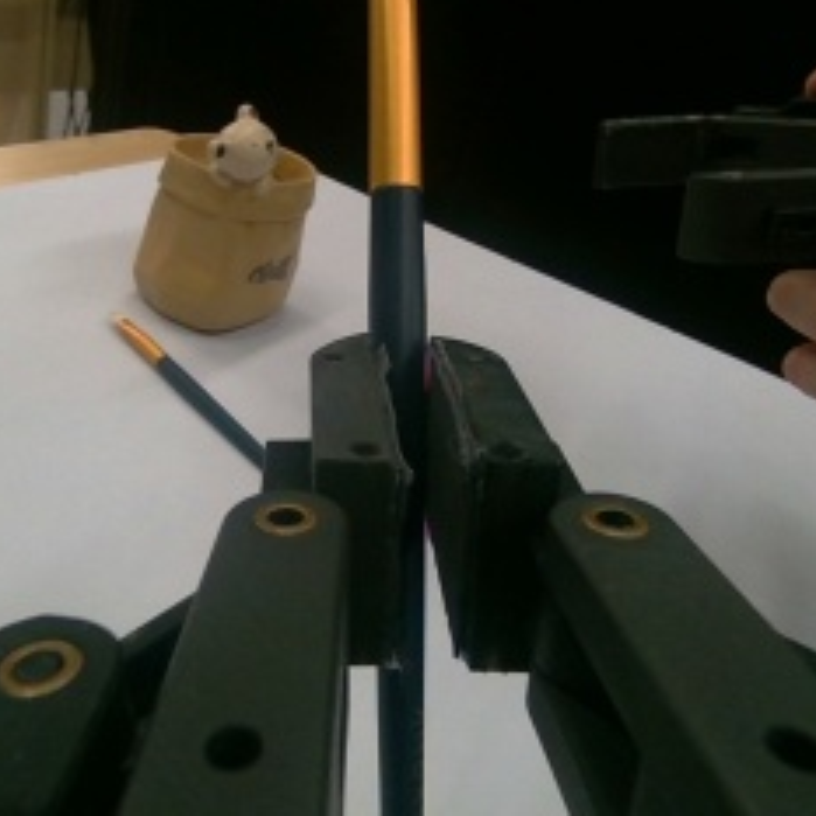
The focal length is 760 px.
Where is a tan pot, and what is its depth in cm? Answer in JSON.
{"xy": [218, 243], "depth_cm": 34.8}
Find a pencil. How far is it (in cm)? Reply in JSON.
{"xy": [138, 337], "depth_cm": 34.2}
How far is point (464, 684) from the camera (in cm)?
23.5
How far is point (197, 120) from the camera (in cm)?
137.0
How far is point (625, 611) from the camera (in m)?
0.06
